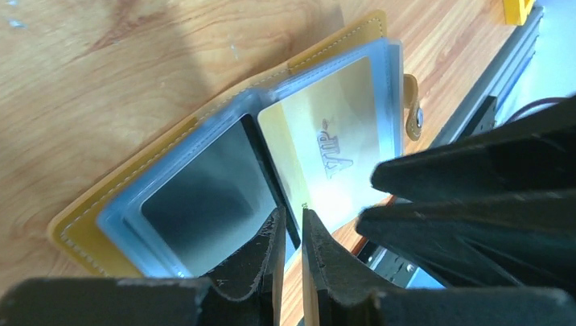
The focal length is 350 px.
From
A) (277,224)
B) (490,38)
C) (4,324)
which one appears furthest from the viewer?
(490,38)

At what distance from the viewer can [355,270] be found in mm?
83

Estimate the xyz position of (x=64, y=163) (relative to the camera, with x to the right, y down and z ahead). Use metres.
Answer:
(-0.064, 0.000, 0.101)

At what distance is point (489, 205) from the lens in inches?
4.08

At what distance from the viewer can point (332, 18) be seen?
168 millimetres

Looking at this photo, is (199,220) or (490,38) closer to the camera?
(199,220)

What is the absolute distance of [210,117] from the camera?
5.02 inches

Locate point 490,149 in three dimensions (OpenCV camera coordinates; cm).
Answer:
(7.4, -0.5, 12.4)

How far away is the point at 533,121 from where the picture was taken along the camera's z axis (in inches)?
4.75

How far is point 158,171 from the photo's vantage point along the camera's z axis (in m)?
0.113

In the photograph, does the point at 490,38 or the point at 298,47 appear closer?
the point at 298,47

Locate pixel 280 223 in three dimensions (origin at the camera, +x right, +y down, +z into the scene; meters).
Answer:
(-0.003, 0.022, 0.124)

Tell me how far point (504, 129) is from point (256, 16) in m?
0.102

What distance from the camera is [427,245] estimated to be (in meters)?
0.119

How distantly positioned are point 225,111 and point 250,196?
1.48 inches

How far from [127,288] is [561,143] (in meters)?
0.135

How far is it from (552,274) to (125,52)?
146mm

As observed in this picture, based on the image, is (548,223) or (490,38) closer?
(548,223)

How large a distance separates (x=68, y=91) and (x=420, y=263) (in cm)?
12.7

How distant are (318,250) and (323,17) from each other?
0.114 meters

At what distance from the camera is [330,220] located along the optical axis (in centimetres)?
18.3

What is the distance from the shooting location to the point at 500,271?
10.9cm

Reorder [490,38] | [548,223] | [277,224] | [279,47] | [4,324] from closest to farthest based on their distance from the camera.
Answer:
[4,324] < [548,223] < [277,224] < [279,47] < [490,38]
